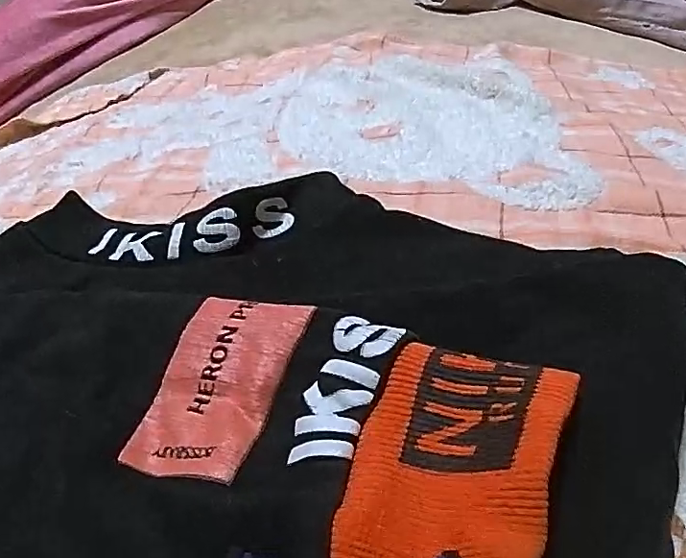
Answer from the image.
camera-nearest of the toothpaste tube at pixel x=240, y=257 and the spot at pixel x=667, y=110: Toothpaste tube not found
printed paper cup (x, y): Not in this picture
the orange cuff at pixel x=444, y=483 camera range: 12.9cm
